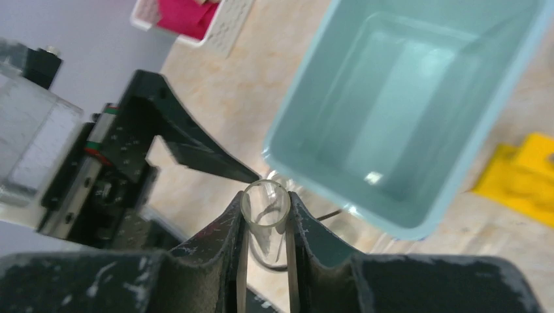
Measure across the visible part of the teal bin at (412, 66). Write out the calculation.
Real size ≈ 21.4 cm
Edges: (316, 32), (491, 127)
Size in pixels = √((491 − 316)² + (127 − 32)²) = 199 px
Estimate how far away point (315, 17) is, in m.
0.506
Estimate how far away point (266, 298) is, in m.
0.477
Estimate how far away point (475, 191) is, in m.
0.382
